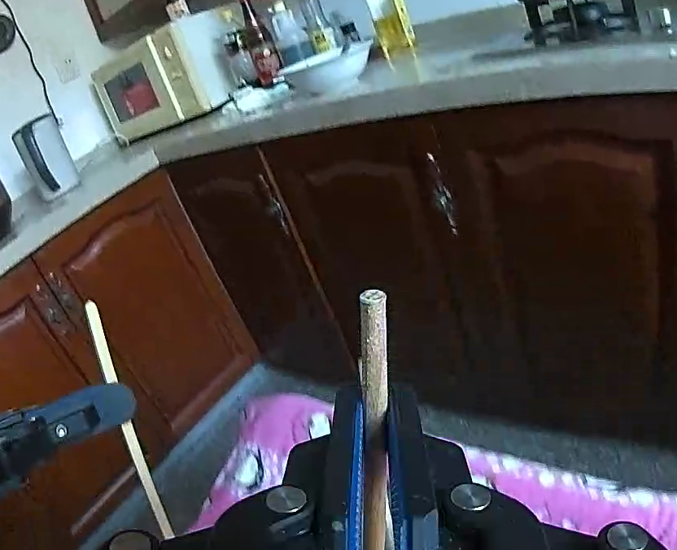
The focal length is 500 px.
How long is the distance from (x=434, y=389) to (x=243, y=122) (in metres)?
0.728

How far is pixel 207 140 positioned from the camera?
1.065m

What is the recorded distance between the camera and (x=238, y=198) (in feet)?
3.709

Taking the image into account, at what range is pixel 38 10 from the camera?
4.410ft

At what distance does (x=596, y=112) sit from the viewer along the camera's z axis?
57.7 centimetres

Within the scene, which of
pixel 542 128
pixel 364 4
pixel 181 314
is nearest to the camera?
pixel 542 128

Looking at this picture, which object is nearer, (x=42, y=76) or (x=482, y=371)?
(x=482, y=371)

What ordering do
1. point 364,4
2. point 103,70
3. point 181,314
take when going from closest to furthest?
point 364,4
point 181,314
point 103,70

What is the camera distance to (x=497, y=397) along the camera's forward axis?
1031 mm

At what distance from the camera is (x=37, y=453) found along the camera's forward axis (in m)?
0.159

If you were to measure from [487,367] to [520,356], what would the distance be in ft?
0.293

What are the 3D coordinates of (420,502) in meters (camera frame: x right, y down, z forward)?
(0.014, 0.039, 0.080)

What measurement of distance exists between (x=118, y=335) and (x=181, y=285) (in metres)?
0.227

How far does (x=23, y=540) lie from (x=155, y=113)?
128.1 centimetres

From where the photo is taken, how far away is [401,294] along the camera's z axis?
39.77 inches

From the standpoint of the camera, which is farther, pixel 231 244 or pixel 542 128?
pixel 231 244

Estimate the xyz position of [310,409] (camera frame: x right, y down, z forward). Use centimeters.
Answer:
(-3.1, 14.7, 53.7)

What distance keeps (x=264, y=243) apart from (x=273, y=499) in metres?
1.107

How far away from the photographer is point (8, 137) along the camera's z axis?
1.345m

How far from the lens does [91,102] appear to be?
5.127ft

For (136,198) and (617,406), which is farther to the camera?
(136,198)

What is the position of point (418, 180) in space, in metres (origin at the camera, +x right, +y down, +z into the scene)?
(0.133, -0.158, 0.819)

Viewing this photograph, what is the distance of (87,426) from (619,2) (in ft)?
3.093
